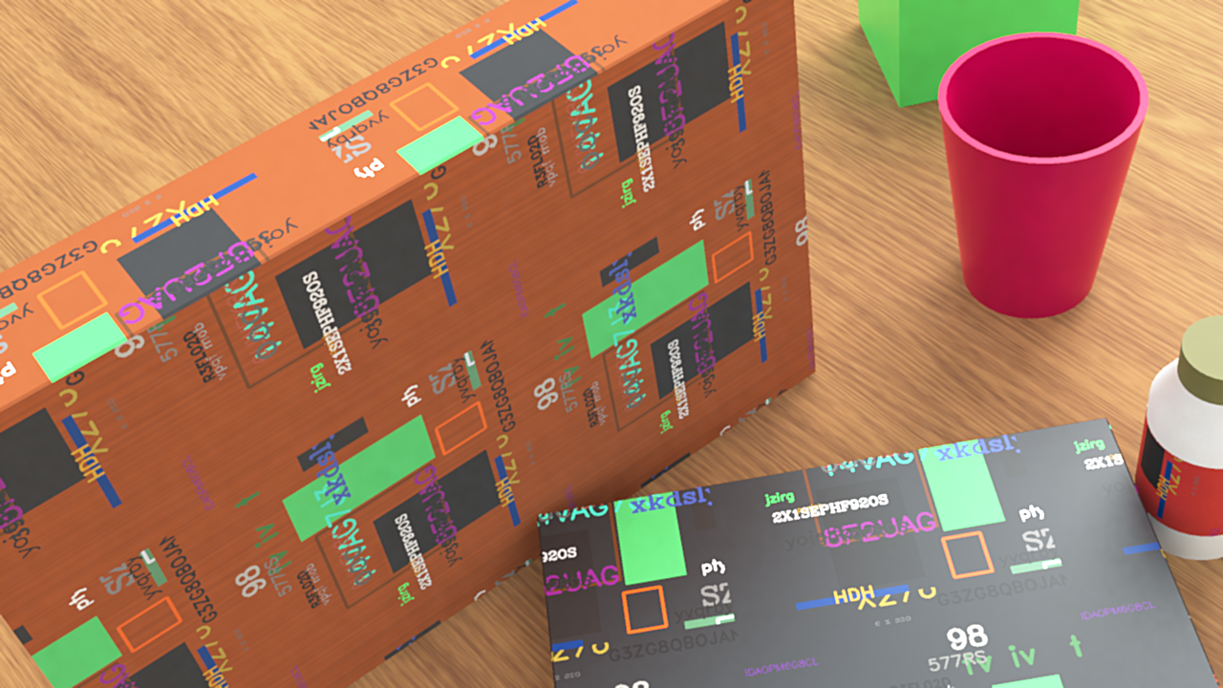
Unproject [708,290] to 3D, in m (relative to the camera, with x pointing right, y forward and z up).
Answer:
(0.036, 0.617, 0.020)

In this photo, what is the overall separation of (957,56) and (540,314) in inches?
12.36

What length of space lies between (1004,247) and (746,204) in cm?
12.8

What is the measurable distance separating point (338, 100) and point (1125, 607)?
0.317 meters

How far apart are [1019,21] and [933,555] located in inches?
11.85

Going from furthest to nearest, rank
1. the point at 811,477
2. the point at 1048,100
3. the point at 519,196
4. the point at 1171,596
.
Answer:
the point at 1048,100 → the point at 811,477 → the point at 1171,596 → the point at 519,196

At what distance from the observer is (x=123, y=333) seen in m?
0.466

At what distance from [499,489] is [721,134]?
15.4 cm

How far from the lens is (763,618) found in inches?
22.99

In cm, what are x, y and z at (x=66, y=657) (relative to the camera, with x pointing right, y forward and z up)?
(-17.3, 52.1, -10.0)

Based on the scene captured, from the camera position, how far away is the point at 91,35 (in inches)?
36.78

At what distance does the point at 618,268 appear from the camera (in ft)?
1.895

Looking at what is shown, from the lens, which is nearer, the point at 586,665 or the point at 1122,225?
the point at 586,665

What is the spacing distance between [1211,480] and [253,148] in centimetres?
34.5

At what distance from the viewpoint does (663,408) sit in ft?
2.106

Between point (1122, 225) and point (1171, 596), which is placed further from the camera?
point (1122, 225)

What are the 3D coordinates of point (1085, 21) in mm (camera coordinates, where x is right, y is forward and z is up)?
(239, 827, 163)

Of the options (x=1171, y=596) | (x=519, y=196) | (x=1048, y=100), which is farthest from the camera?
(x=1048, y=100)

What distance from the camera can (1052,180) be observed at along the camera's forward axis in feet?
2.055

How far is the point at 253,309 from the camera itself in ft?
1.597

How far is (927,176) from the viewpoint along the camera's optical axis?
76.7 cm

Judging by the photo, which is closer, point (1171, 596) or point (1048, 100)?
point (1171, 596)

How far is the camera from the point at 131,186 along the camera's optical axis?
83.8 centimetres
